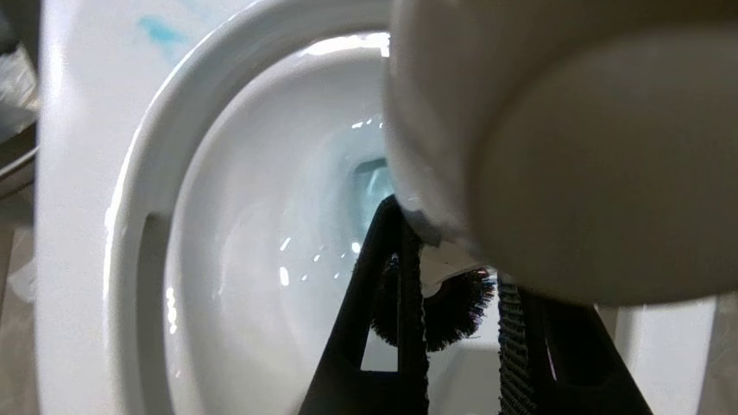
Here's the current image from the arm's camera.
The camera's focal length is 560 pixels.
What's the depth to the spot at x=347, y=99? 0.424 meters
Less than 1.6 meters from the camera: is that where the spot at x=28, y=254 is? (Y/N) Y
depth of the spot at x=444, y=386 0.420 meters
Nearer to camera: the spot at x=7, y=7, or the spot at x=155, y=392? the spot at x=155, y=392
I want to know how far the spot at x=257, y=22 is from the camera. 0.329 meters
How far from the spot at x=155, y=392 is the spot at x=444, y=386? 0.206 meters
